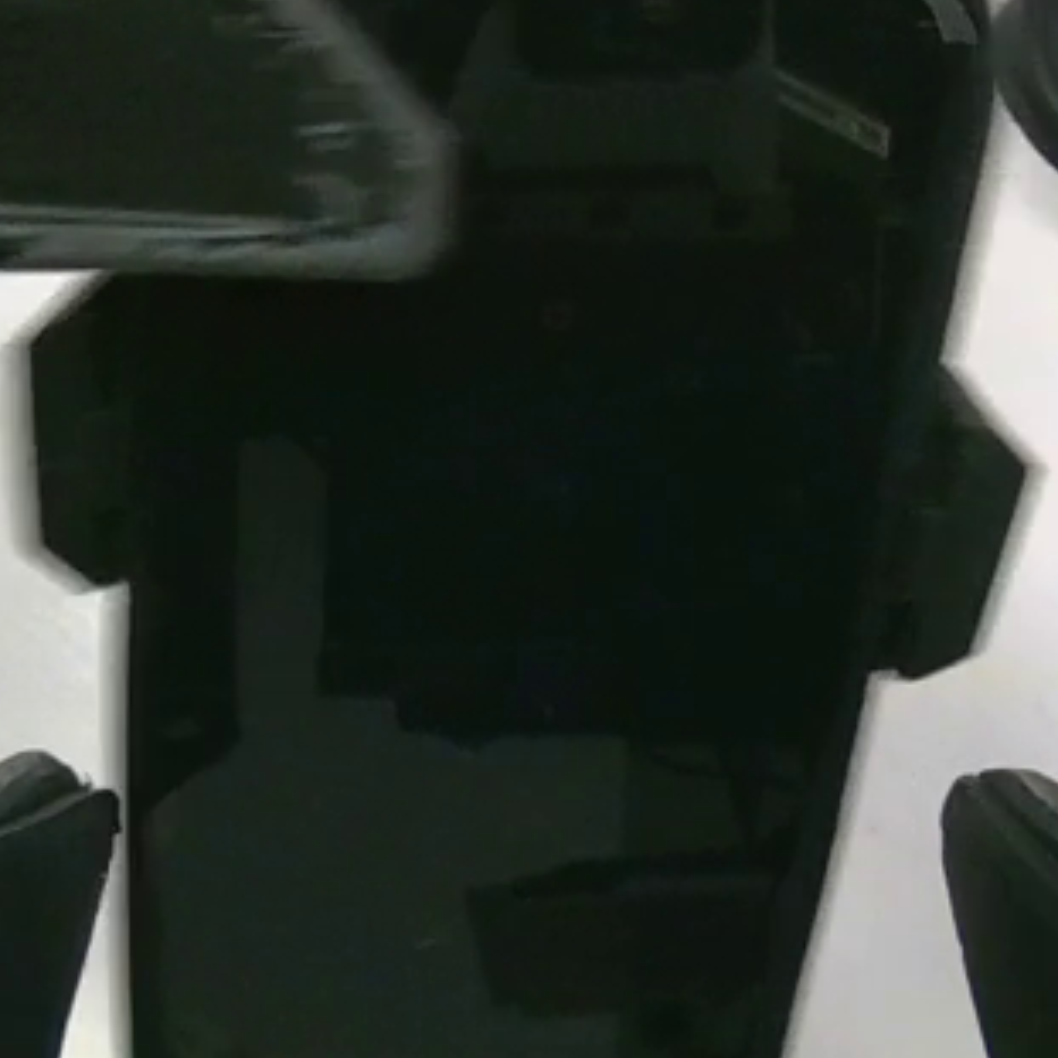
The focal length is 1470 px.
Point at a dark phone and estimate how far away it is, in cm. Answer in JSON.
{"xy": [511, 481], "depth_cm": 13.5}
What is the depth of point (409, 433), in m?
0.134
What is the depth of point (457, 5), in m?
0.118
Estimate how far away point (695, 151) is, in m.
0.123
